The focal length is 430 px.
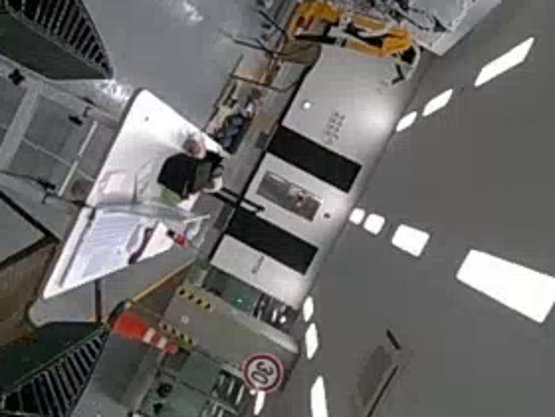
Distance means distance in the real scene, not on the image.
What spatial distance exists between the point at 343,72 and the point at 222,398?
26.791 feet

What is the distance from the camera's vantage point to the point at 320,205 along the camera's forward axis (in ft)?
31.800

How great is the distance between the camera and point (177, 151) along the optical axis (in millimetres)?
1562

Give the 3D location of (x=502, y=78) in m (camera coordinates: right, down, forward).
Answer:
(2.591, -1.501, 4.945)

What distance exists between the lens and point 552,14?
4461 millimetres

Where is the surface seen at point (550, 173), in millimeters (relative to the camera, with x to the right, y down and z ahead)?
(1933, -247, 3063)

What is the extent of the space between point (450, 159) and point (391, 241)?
4.392ft

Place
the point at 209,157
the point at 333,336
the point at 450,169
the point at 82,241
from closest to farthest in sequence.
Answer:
the point at 82,241 → the point at 209,157 → the point at 450,169 → the point at 333,336

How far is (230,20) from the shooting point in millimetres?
3702

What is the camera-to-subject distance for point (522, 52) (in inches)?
185.05

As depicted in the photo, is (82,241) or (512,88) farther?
(512,88)

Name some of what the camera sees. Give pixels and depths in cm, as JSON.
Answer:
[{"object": "round red-rimmed sign", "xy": [262, 374], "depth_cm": 508.9}]

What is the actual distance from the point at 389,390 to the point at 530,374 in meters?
1.632

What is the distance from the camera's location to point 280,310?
31.920 ft

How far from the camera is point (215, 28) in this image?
3.475 metres

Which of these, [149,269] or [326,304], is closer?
[149,269]

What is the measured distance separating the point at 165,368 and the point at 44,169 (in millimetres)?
9389

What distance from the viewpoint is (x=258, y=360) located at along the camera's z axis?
509.7cm
